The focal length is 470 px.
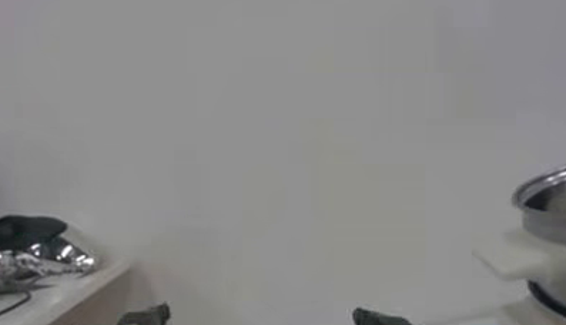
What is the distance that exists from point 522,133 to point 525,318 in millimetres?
365

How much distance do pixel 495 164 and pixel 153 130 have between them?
49.7cm

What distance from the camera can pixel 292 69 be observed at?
2.274 ft

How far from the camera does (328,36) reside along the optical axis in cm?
68.7

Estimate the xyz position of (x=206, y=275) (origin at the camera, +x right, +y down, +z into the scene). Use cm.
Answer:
(-12.1, 17.7, 71.7)

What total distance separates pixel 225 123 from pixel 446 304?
41.7 centimetres

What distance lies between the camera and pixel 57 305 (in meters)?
0.517

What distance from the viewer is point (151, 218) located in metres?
0.722

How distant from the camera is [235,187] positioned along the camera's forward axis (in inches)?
27.86

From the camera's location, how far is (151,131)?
71.8 centimetres

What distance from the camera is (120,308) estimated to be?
731mm

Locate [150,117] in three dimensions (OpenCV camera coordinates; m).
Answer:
(-0.206, -0.069, 0.718)

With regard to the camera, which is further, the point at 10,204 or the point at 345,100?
the point at 10,204

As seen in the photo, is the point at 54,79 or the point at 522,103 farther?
the point at 54,79

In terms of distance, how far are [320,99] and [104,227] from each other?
39.3cm

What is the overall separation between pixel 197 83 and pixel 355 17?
0.245m

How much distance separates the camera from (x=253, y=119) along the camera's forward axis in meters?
0.701

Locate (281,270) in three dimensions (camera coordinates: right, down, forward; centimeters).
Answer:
(-0.3, 16.4, 70.5)

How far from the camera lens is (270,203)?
0.703 meters

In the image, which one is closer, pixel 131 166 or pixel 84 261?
pixel 84 261

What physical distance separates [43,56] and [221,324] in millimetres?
513
